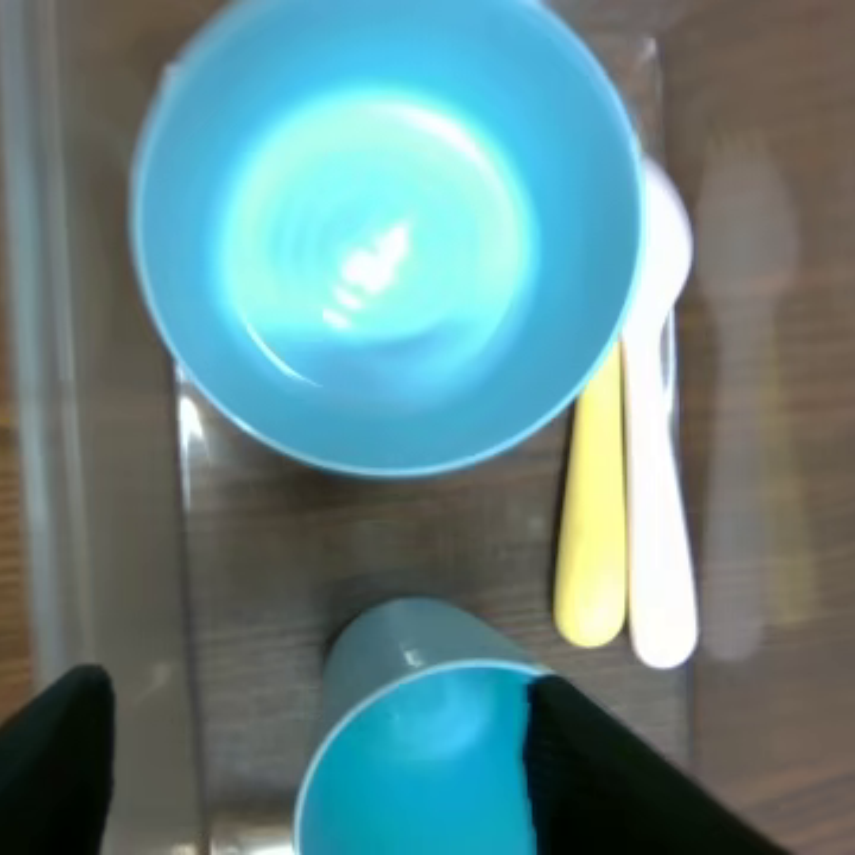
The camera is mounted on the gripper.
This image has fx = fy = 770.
<question>If the image were spun half a turn in its own plane, would the teal cup lie to the right or left of the yellow spoon at (587,535)?
A: right
B: left</question>
<answer>A: right</answer>
<question>Coming at the white spoon at (661,476) from the same side as the teal cup: is that the left or right in the camera image?
A: right
B: left</question>
<answer>B: left</answer>
<question>Should the operator aim the camera further right or left to push the yellow spoon at (587,535) out of the frame sooner?
A: right
B: left</question>
<answer>B: left</answer>
<question>To line up the gripper with the white spoon at (661,476), which way, right or left, should the white spoon at (661,476) be moved in the camera's view?
A: right
B: left</question>
<answer>B: left</answer>
